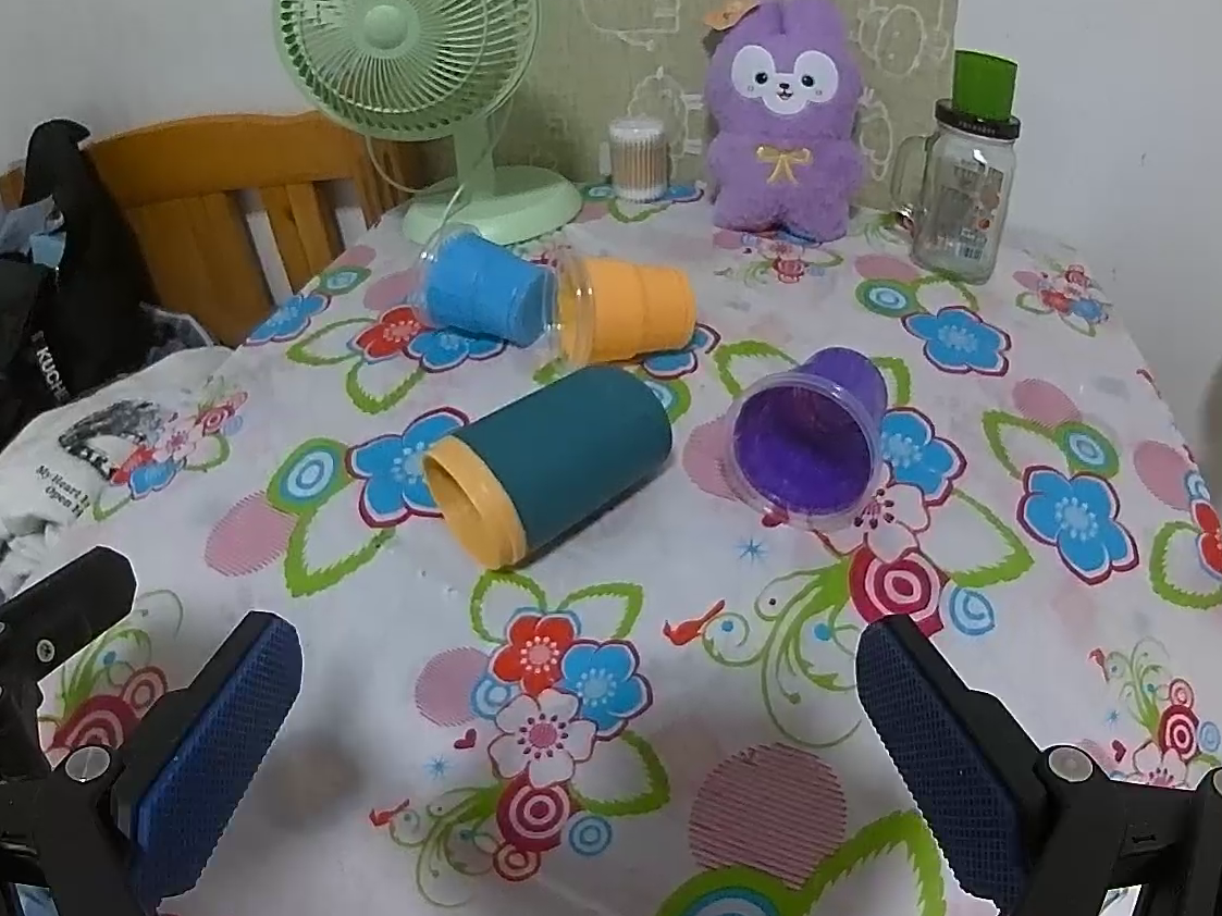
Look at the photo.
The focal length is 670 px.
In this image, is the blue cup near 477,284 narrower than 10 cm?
yes
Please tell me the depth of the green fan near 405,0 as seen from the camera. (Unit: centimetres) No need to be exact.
40
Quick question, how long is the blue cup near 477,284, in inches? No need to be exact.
4
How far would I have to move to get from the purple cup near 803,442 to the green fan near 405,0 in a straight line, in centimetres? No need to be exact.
40
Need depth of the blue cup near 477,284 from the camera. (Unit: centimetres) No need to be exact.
42
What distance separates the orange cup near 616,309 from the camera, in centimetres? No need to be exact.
38
